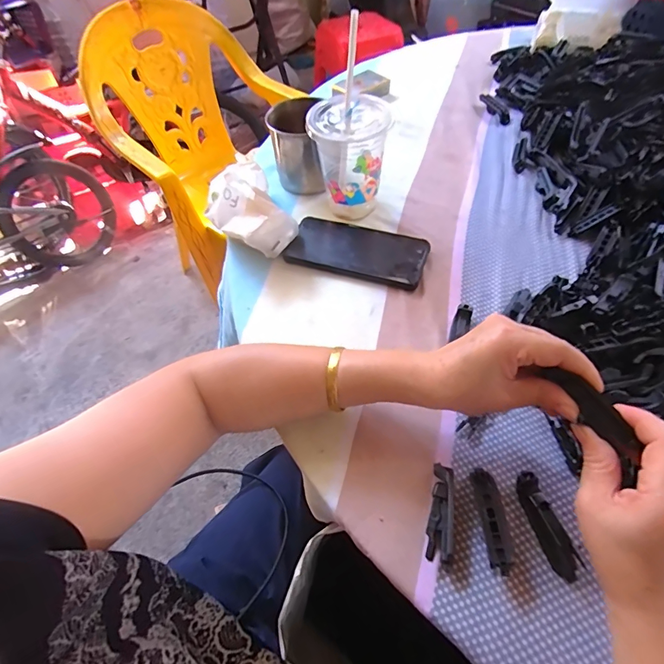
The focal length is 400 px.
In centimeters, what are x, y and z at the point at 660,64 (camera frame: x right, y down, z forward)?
(42.7, -34.8, 52.0)

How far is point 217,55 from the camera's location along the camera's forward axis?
2049mm

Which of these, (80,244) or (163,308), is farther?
(80,244)

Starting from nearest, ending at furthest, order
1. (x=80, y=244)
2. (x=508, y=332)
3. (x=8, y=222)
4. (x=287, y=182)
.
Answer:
(x=508, y=332) < (x=287, y=182) < (x=8, y=222) < (x=80, y=244)

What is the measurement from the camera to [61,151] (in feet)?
4.590

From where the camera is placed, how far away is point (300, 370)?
32.7 cm

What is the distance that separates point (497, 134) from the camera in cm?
61.0

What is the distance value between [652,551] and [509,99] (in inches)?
25.96

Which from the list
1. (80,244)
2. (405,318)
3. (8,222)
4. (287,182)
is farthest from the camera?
(80,244)

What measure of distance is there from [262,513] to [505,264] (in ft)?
1.469

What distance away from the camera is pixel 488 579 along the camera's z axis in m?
0.293

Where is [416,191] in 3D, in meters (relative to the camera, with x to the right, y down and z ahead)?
(0.113, -0.188, 0.535)

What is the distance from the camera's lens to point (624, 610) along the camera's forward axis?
229 mm

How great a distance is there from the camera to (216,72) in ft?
6.738

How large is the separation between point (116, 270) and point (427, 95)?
4.155ft

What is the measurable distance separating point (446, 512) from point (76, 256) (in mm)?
1627

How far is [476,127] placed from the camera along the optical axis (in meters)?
0.620

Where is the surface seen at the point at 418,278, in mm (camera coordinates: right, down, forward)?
(96, -59, 443)

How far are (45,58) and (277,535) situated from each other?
1.892m

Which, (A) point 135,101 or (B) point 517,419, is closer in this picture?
(B) point 517,419

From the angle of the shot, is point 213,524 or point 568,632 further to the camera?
point 213,524

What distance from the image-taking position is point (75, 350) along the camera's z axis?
1316mm

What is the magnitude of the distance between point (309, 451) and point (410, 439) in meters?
0.090
